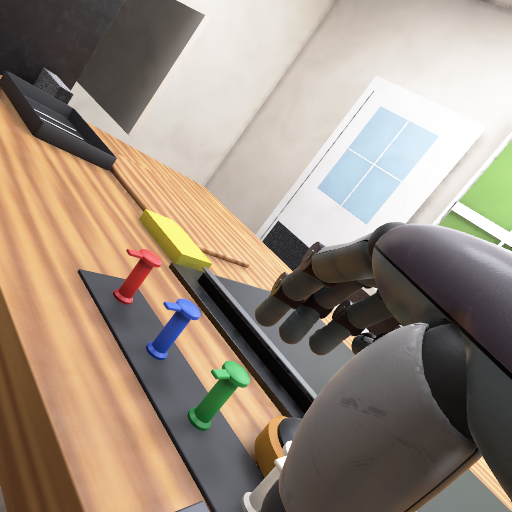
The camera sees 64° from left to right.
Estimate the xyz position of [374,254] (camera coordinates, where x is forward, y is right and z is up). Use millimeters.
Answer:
(120, 35, 0)

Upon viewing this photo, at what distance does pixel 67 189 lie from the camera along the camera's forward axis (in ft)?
2.73

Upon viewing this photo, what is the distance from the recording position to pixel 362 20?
3183mm

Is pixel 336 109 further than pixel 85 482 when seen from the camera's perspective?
Yes

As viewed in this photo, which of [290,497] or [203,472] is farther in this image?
[203,472]

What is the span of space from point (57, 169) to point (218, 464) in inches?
28.71

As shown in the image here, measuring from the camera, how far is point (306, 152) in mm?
3198

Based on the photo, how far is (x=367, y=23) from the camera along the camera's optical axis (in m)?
3.15

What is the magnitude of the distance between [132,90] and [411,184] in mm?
1734

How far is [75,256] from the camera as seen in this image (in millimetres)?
622

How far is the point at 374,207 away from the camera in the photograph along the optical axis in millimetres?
2689

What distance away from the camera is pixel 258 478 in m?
0.46

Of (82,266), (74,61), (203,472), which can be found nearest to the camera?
(203,472)

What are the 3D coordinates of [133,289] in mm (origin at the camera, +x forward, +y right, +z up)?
(586, -176, -48)

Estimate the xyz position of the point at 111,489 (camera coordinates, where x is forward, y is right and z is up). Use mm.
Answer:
(336, -119, -192)

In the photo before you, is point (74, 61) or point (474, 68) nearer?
point (74, 61)

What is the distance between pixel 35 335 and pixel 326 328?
343 millimetres

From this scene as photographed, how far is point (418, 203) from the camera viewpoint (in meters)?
2.54

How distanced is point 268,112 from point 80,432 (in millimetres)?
3448

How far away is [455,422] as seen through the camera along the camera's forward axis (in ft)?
0.24

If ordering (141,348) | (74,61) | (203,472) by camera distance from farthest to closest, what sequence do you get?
(74,61) > (141,348) > (203,472)

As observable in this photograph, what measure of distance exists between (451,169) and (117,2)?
207.1 cm

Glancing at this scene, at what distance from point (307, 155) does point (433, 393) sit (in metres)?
3.24
